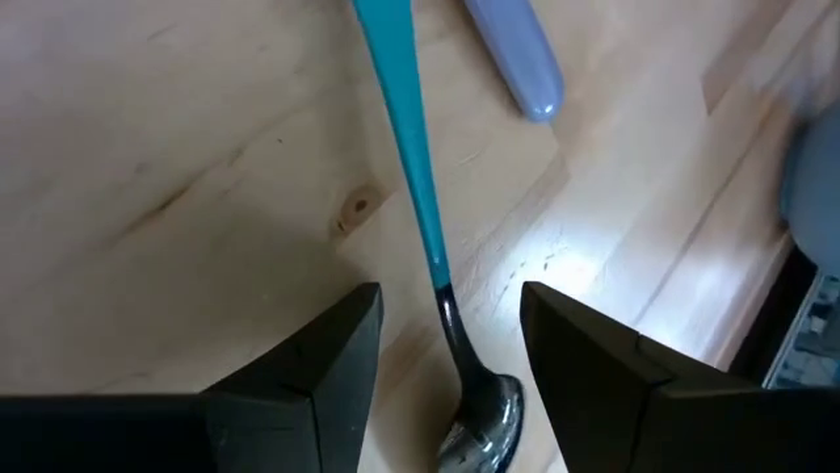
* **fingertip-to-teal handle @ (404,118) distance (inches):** 2
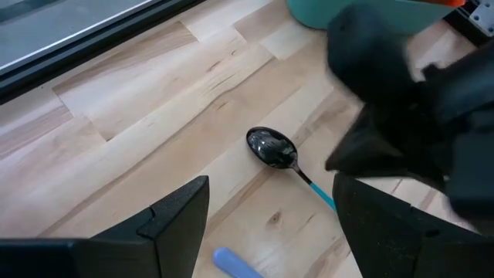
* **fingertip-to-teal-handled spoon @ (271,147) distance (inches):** 7
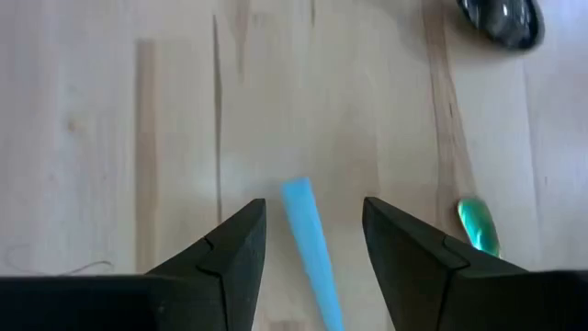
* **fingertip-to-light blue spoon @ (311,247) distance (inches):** 2
